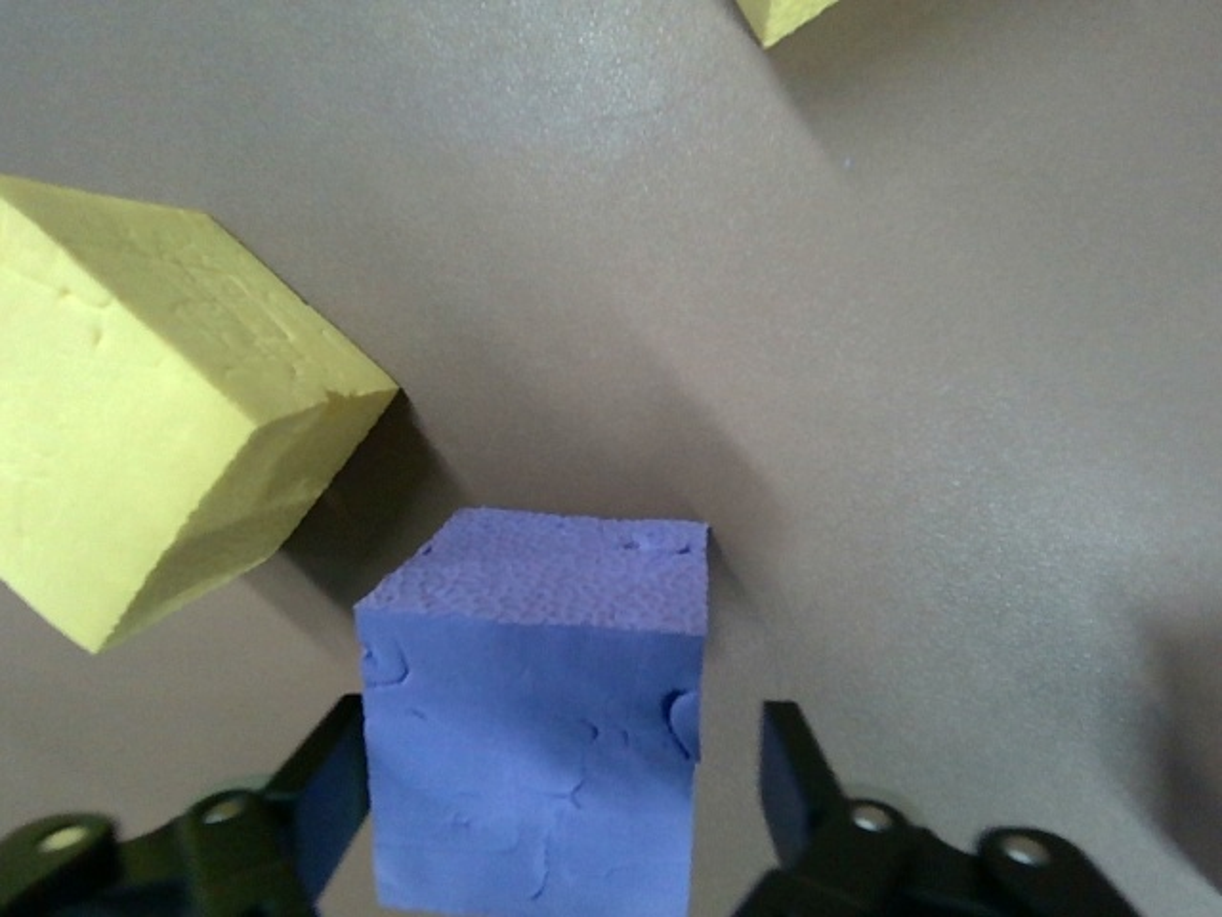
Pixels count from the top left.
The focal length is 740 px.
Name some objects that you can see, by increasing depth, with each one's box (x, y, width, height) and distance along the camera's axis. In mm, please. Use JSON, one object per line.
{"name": "yellow foam block", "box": [0, 176, 397, 475], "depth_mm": 122}
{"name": "blue foam block", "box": [357, 510, 349, 407], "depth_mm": 123}

